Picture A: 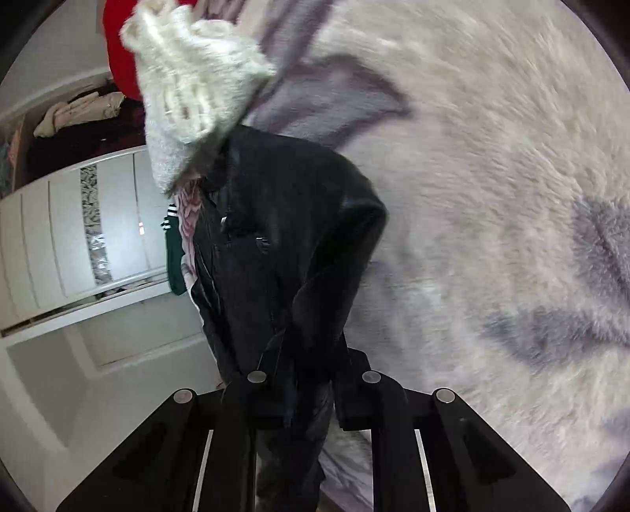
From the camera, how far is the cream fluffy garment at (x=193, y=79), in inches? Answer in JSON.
{"estimate_in": 7.0}

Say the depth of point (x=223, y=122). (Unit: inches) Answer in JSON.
{"estimate_in": 8.0}

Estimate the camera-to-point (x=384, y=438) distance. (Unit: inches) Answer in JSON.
{"estimate_in": 1.9}

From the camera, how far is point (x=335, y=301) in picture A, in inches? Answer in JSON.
{"estimate_in": 3.4}

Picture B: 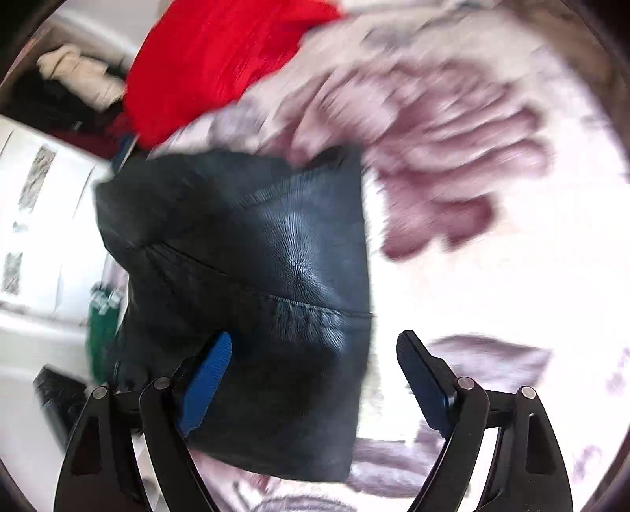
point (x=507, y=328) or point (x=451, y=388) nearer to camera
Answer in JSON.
{"estimate": "point (x=451, y=388)"}

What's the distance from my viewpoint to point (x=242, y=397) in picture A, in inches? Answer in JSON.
{"estimate_in": 2.6}

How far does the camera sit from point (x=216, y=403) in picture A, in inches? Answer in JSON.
{"estimate_in": 2.6}

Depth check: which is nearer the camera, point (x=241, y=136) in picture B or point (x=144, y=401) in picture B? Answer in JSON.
{"estimate": "point (x=144, y=401) in picture B"}

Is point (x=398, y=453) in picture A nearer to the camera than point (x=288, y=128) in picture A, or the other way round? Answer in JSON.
{"estimate": "point (x=398, y=453) in picture A"}

